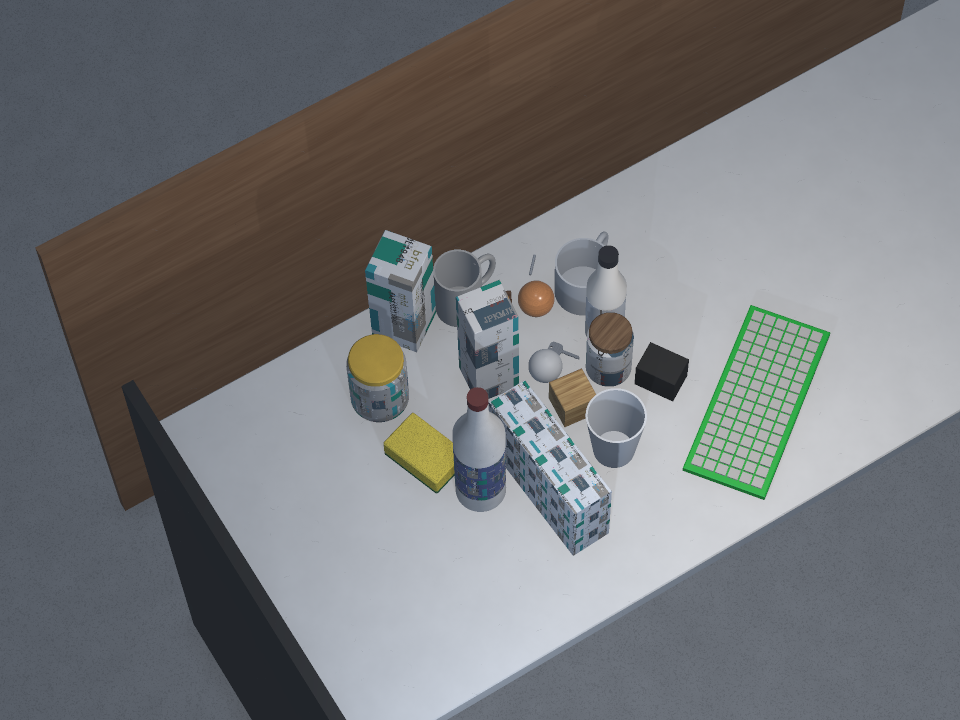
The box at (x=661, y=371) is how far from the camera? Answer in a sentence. The image puts the box at (x=661, y=371) at a depth of 3.84 m.
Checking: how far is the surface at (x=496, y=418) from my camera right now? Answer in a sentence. From the viewpoint of this photo, the surface at (x=496, y=418) is 3.64 m away.
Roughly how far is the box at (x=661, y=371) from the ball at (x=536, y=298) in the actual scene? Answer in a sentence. The Euclidean distance from the box at (x=661, y=371) to the ball at (x=536, y=298) measures 0.23 m.
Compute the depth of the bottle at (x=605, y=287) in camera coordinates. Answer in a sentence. Relative to the camera, the bottle at (x=605, y=287) sits at a depth of 3.78 m.
